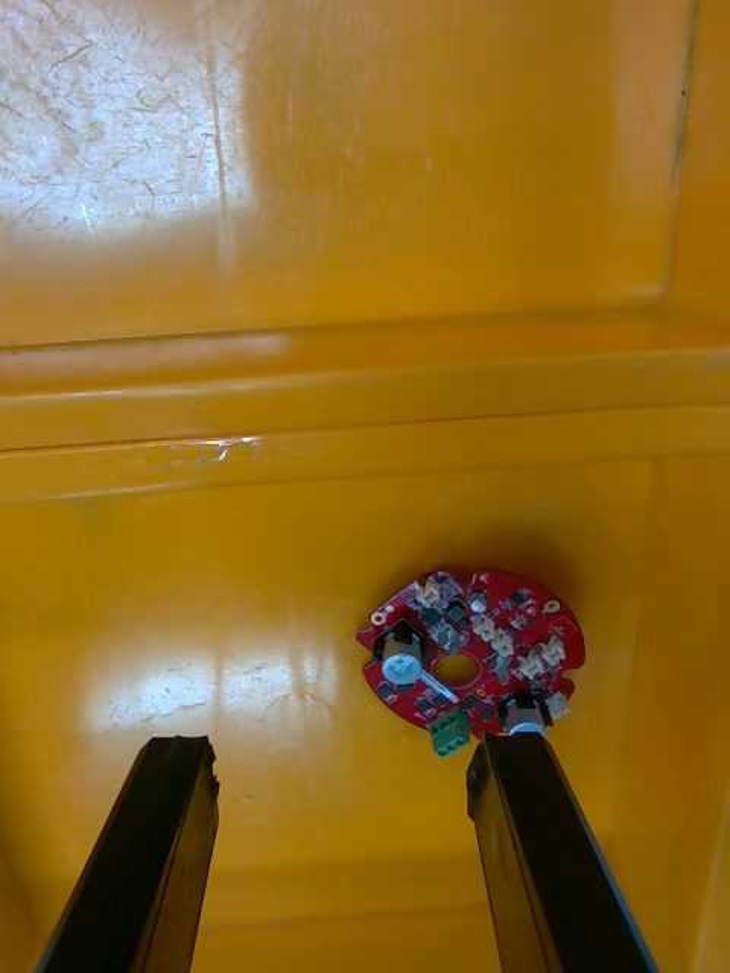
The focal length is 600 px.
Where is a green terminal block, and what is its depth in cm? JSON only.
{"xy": [447, 735], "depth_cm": 25.6}
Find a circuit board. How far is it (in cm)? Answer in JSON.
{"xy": [502, 633], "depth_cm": 24.0}
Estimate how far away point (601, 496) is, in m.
0.24
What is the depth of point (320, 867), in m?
0.30
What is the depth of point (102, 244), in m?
0.20
